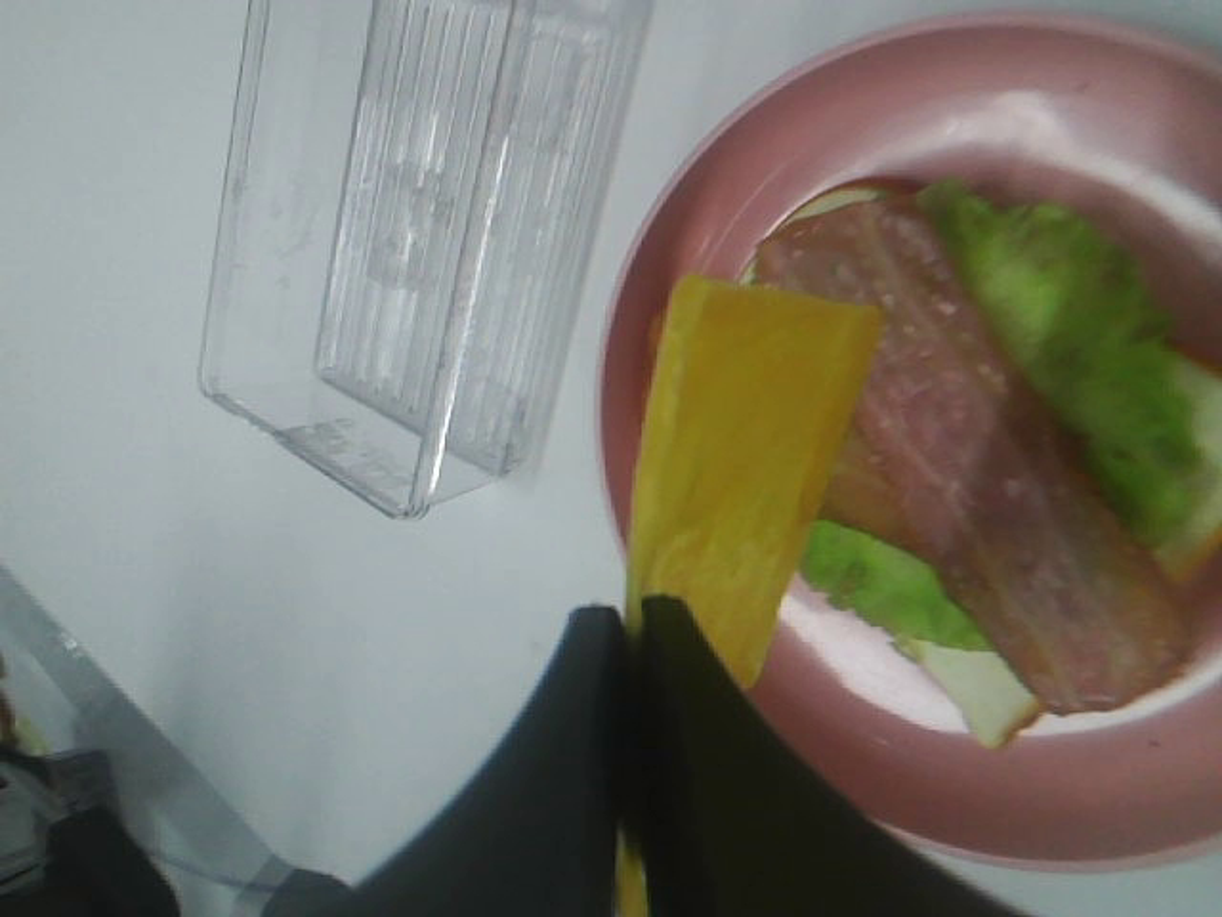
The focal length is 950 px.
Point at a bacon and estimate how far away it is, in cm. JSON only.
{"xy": [961, 472], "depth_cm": 23.1}
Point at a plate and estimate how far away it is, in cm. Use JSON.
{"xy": [1093, 115], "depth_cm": 23.2}
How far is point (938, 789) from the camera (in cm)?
25.5
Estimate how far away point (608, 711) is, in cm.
9.3
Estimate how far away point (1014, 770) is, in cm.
24.9
